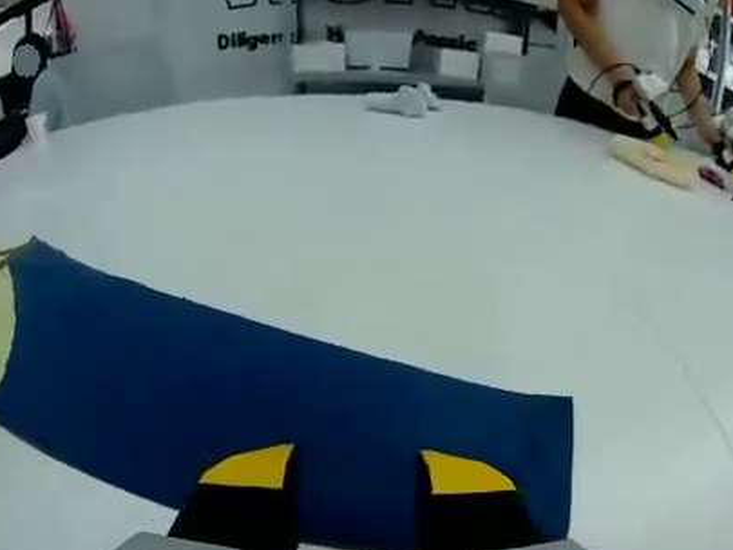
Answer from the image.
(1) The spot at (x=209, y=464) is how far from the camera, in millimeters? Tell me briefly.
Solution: Measured from the camera, the spot at (x=209, y=464) is 140 mm away.
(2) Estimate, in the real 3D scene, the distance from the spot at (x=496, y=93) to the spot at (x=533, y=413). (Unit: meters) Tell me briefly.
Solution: The distance from the spot at (x=496, y=93) to the spot at (x=533, y=413) is 1.843 m.
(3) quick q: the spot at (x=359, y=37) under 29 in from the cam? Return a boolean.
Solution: false
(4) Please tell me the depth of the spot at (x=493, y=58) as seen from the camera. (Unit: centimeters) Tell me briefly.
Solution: The distance from the camera to the spot at (x=493, y=58) is 160.9 cm.
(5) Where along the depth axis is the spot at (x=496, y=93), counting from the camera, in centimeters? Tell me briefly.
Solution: From the lens, the spot at (x=496, y=93) is about 164.3 cm away.
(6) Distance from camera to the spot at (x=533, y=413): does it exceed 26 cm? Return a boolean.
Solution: false
